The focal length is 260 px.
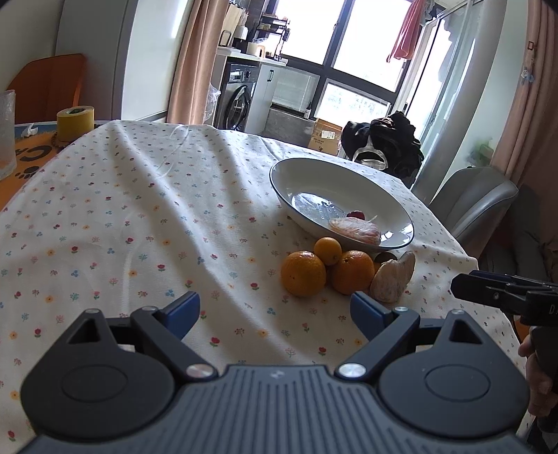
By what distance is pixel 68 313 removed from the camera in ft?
0.453

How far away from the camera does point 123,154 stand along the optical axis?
321 millimetres

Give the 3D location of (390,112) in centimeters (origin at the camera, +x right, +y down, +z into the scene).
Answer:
(120.5, -124.5, 243.7)

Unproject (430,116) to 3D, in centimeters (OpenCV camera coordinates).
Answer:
(96.3, -70.2, 133.7)

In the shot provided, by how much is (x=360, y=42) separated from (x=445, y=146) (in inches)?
70.57

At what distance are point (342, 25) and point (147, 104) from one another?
91.20 inches

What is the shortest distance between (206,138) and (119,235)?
305 mm

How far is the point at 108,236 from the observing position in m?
0.207

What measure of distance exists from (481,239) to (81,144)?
1.551m

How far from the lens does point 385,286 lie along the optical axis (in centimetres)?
22.0

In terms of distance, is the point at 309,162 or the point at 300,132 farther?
the point at 300,132

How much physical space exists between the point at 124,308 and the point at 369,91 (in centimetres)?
288.8

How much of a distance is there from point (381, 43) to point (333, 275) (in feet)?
9.266

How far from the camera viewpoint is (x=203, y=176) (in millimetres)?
341

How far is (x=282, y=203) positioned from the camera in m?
0.279

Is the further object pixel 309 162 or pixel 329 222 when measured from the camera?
pixel 309 162

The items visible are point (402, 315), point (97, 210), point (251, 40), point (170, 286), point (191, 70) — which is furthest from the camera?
point (251, 40)

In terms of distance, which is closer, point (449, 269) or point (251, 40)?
point (449, 269)

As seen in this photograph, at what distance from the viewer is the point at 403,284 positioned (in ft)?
0.824

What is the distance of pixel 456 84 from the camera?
1100mm

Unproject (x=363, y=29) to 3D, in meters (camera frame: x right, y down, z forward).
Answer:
(0.874, -2.050, 2.011)

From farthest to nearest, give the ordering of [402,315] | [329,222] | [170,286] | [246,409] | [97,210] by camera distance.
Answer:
[329,222] > [97,210] > [170,286] > [402,315] > [246,409]

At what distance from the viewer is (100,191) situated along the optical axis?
0.254m
